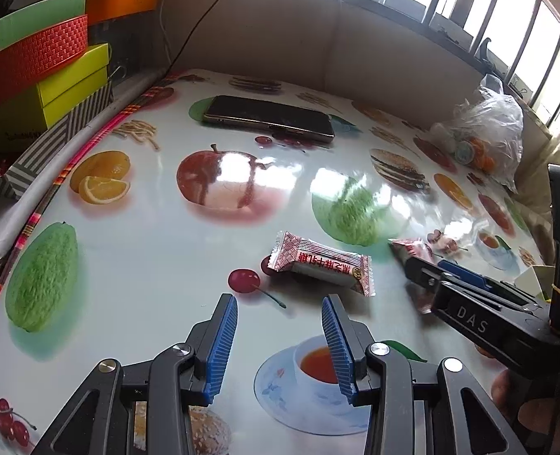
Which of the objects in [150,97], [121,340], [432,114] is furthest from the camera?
[432,114]

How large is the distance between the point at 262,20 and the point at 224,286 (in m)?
0.463

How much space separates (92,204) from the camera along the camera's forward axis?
167 mm

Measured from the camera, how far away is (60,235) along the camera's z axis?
142 millimetres

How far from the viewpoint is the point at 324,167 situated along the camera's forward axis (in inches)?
10.19

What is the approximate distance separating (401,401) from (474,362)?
18.1cm

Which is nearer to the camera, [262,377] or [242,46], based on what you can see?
[262,377]

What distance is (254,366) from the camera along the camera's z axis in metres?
0.127

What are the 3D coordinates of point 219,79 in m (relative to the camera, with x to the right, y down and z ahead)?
(-0.104, -0.258, 0.378)

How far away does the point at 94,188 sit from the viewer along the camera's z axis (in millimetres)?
177

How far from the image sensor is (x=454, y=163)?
0.387m

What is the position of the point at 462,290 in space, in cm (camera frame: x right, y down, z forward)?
(10.6, 3.5, 11.6)

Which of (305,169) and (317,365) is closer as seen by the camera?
(317,365)

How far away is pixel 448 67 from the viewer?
0.376 meters

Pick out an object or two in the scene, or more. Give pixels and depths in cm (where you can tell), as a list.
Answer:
- glossy white tablecloth [164, 248]: 16.1 cm
- dark phone [268, 118]: 29.1 cm
- barred window [527, 22]

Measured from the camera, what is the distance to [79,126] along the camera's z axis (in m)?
0.232

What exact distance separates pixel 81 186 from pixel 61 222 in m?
0.042

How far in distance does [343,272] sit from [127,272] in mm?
142
